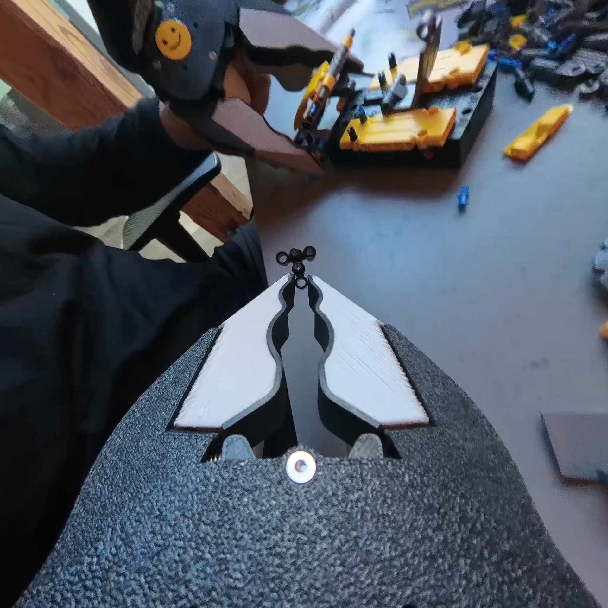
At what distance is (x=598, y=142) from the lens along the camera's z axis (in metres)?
0.138

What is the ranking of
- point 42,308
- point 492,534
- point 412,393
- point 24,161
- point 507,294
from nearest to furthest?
1. point 492,534
2. point 412,393
3. point 507,294
4. point 42,308
5. point 24,161

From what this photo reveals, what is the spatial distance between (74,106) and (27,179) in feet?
2.205

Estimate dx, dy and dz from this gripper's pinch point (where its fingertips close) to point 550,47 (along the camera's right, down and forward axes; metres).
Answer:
(0.158, -0.150, 0.011)

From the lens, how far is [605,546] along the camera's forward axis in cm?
9.3

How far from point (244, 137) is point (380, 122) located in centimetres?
10.6

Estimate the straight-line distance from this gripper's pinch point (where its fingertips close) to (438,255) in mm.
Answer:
86

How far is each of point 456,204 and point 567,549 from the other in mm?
171

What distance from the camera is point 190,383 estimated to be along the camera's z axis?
7.4 cm

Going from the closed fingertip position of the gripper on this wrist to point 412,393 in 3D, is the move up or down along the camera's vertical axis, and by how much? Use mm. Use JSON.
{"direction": "down", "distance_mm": 39}

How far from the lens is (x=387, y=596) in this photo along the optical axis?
0.122ft

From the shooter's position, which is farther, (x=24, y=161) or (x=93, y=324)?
(x=24, y=161)

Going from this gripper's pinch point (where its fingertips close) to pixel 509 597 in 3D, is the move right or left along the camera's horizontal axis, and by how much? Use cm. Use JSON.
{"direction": "right", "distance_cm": 3.0}

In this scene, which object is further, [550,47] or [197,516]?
[550,47]

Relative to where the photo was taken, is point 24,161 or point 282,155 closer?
point 282,155

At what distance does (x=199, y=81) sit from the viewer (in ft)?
0.640

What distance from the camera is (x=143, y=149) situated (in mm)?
291

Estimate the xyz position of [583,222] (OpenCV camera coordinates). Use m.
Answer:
(0.141, -0.041, 0.129)

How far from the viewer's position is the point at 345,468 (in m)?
0.051

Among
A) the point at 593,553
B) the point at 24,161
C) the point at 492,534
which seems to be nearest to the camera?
the point at 492,534

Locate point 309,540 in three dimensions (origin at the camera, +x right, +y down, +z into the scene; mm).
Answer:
(1, 39, 42)

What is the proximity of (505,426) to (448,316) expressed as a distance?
57mm

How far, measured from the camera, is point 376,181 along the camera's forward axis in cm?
20.3

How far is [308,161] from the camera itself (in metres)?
0.215

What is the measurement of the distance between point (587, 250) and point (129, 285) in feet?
1.096

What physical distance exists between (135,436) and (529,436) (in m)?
0.151

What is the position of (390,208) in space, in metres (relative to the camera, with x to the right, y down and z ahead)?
(0.063, -0.070, 0.188)
